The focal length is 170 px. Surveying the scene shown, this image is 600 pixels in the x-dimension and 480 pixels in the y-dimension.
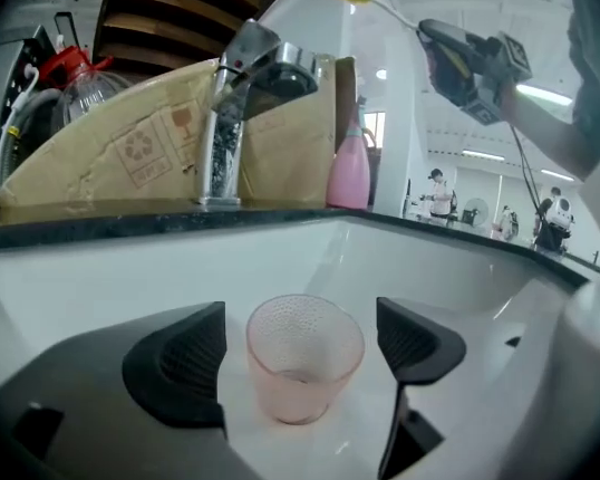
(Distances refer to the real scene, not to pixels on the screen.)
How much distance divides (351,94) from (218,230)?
14.90 inches

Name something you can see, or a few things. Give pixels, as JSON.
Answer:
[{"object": "cardboard box", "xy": [153, 155]}, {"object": "upright pink cup", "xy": [303, 357]}]

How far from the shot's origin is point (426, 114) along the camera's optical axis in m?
2.257

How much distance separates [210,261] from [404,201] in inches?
57.45

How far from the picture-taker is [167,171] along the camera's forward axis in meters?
0.160

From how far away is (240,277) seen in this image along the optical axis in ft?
0.524

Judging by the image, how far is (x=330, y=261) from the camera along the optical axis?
0.276 m

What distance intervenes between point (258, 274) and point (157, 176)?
16.5 centimetres

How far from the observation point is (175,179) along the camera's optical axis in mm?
171

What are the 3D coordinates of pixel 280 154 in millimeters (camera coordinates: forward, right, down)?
(259, -34, -143)

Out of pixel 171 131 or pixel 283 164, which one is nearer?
pixel 171 131

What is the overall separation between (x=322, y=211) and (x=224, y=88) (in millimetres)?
182

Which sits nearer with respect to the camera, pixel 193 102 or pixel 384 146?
pixel 193 102

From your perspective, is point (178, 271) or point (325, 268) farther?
point (325, 268)

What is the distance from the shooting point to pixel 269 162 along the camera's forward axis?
25.3cm

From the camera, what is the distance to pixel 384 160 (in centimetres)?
126.8

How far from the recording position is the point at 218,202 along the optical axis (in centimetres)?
16.0

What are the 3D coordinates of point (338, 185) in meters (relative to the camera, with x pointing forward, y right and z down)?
(0.278, 0.067, -0.094)
